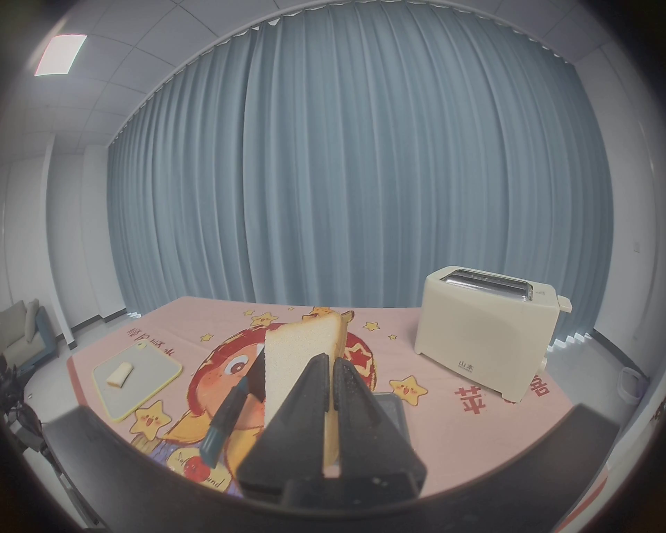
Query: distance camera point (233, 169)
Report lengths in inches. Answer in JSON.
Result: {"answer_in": 39.2}
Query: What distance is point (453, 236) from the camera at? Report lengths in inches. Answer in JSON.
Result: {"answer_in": 35.2}
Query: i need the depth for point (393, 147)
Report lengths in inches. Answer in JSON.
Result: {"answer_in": 32.8}
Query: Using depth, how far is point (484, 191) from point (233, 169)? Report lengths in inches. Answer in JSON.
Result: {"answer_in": 60.4}
